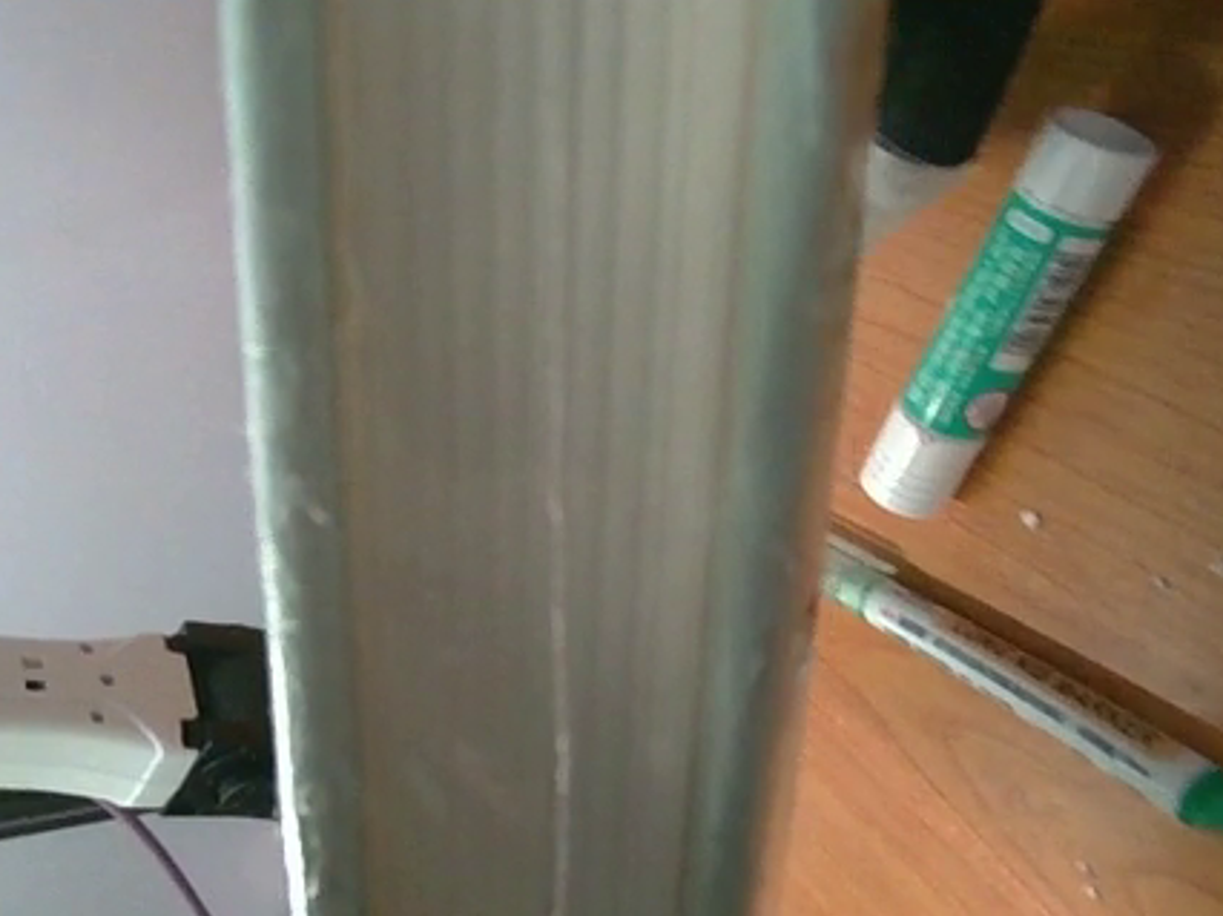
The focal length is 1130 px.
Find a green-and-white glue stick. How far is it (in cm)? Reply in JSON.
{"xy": [1089, 162], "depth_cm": 18.8}
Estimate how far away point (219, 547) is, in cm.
82.7
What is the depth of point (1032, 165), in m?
0.194
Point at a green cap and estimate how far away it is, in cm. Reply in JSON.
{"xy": [1215, 802], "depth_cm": 19.0}
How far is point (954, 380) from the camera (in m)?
0.220
